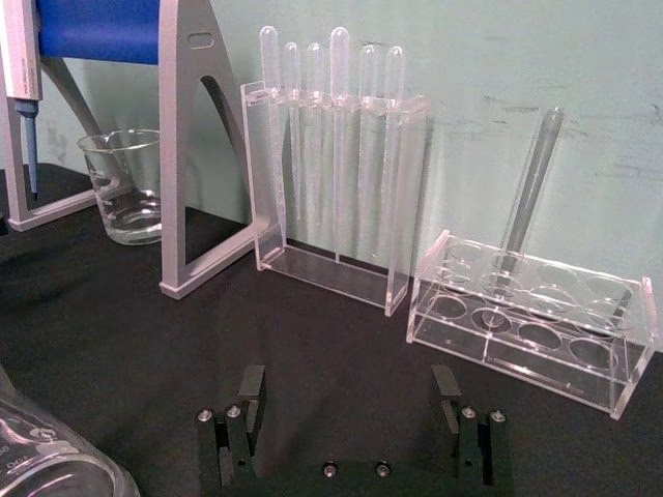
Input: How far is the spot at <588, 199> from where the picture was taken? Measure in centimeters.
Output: Somewhere near 31.0cm.
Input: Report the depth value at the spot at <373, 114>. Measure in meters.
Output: 0.311m from the camera.
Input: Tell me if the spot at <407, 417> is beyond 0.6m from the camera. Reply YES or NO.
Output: NO.
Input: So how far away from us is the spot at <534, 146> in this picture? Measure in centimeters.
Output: 31.5cm from the camera.
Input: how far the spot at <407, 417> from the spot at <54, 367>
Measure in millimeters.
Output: I get 274mm.
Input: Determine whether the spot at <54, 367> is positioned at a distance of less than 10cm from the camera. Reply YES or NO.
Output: NO.
